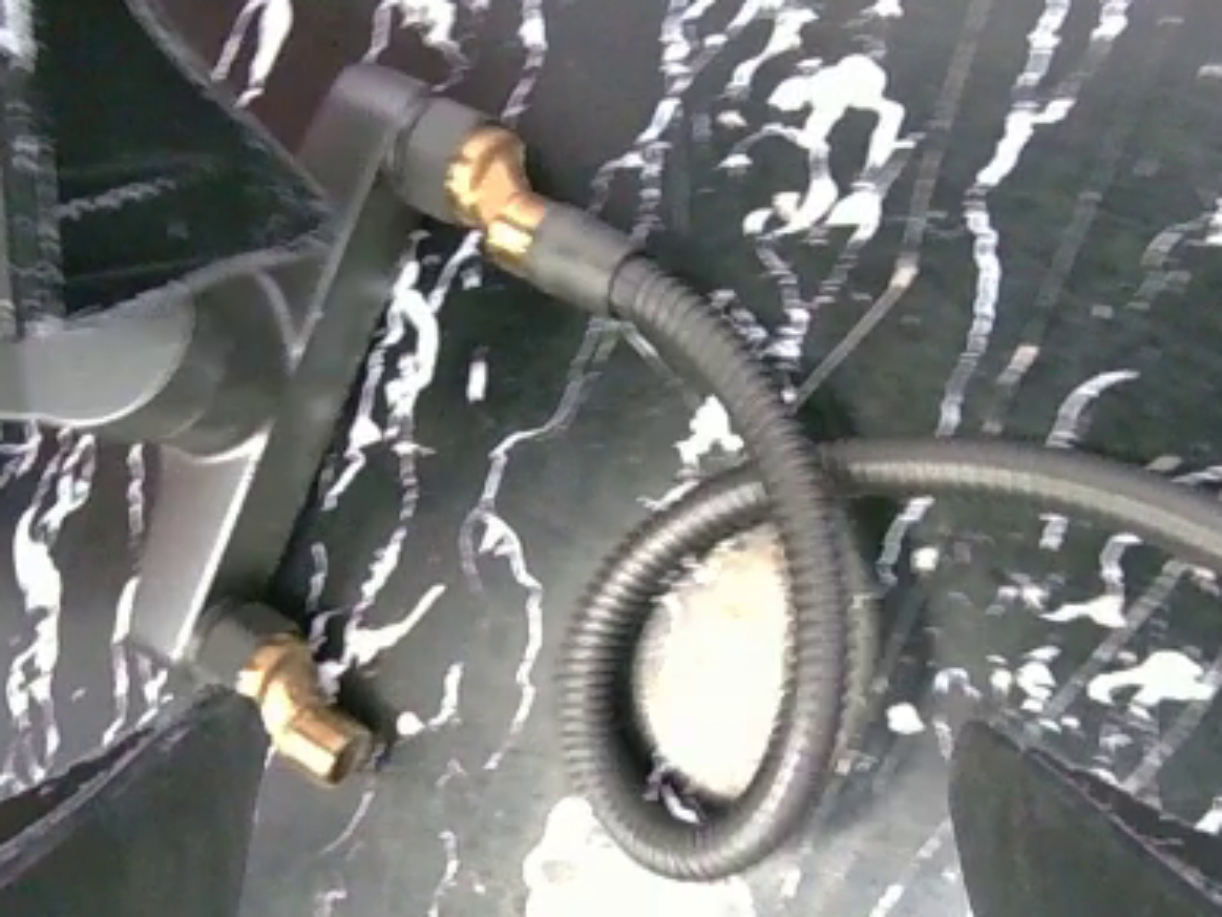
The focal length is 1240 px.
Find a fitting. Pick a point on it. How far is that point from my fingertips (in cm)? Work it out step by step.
Where the fingertips would meet: pixel (592, 745), depth ≈ 14.9 cm
Fitting: pixel (313, 729), depth ≈ 32.7 cm
Ahead = object depth - fingertip depth = 32.7 - 14.9 = 17.8 cm
Right of the fingertips ≈ -7.6 cm
Down from the fingertips ≈ 1.9 cm
Total distance = √(ahead² + right² + down²) = √(17.8² + (-7.6)² + 1.9²) = 19.4 cm
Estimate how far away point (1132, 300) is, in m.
0.26
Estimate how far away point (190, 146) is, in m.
0.24
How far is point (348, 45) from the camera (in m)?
0.35
